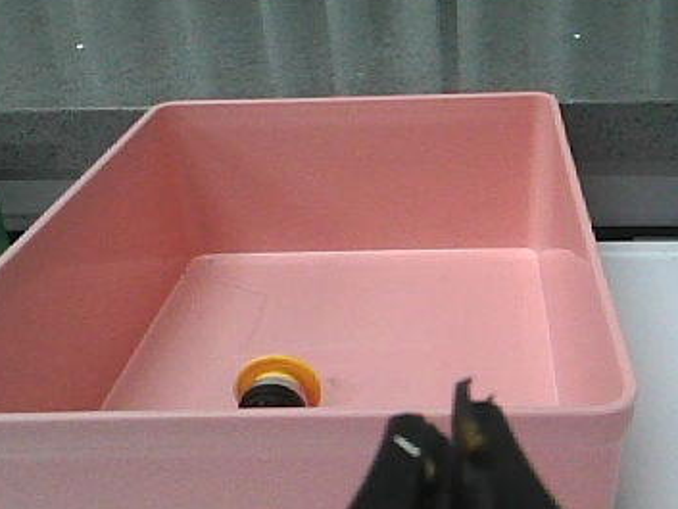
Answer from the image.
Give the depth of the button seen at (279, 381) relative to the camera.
0.42 m.
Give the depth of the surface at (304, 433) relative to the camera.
0.29 m.
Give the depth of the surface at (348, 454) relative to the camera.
0.29 m.
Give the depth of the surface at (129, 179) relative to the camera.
0.52 m.
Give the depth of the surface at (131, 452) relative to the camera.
0.30 m.
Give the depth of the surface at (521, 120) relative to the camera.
0.55 m.
